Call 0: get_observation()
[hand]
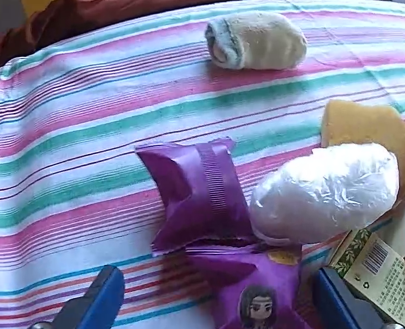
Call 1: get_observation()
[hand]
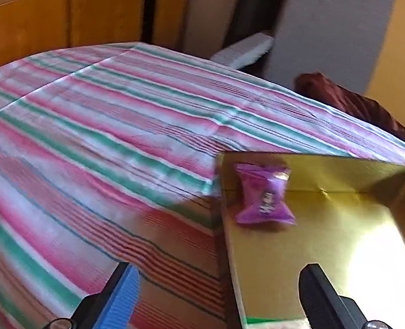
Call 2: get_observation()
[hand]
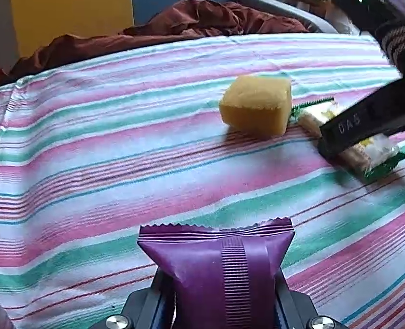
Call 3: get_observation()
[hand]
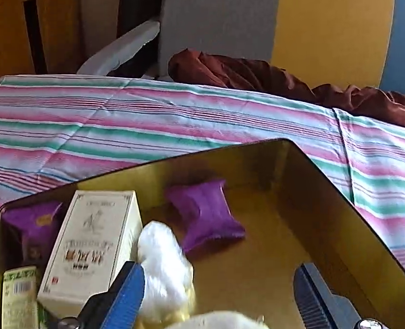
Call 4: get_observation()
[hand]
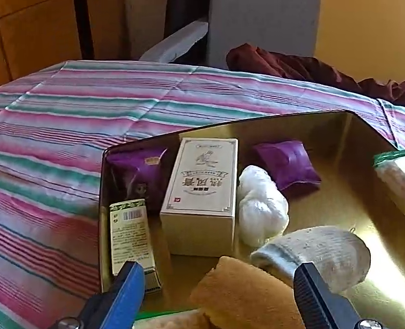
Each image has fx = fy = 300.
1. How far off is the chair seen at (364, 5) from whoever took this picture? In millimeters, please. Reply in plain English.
That's 774 millimetres.
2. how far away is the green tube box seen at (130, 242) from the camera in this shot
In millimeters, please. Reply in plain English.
The camera is 204 millimetres from the green tube box seen at (130, 242).
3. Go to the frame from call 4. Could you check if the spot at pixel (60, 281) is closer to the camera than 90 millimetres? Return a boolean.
false
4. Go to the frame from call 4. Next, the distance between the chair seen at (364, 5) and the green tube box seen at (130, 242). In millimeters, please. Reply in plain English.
1007 millimetres or so.
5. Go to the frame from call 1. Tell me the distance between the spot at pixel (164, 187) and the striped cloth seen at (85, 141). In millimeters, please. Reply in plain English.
About 131 millimetres.
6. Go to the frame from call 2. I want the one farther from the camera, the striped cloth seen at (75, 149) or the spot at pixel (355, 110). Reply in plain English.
It would be the striped cloth seen at (75, 149).
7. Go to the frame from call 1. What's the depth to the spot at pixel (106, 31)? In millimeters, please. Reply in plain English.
901 millimetres, roughly.
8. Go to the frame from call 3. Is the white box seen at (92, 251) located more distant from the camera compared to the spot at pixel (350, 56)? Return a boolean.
false
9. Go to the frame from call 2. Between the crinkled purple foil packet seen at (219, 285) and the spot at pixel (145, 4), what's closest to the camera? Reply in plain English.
The crinkled purple foil packet seen at (219, 285) is closest.
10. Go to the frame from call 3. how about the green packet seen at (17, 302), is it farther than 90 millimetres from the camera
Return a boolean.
true
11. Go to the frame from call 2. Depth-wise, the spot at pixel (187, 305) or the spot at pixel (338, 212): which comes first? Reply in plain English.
The spot at pixel (187, 305) is nearer.
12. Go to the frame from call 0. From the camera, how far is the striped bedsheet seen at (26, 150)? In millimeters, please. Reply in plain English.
About 199 millimetres.
